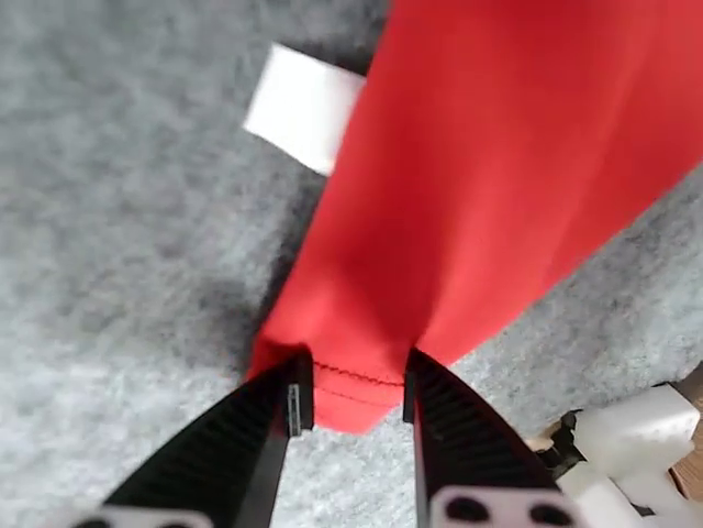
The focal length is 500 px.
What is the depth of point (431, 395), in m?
0.106
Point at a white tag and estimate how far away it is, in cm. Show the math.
Pixel: (303, 99)
Endpoints: (285, 152), (320, 60)
Span in pixels = sqrt((320 - 285)^2 + (152 - 60)^2) = 98 px
Actual span: about 1.8 cm
Depth = focal length * actual span / span in pixels = 500 * 1.8 / 98 = 9.2 cm
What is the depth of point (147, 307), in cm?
10.6
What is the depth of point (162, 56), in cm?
7.6
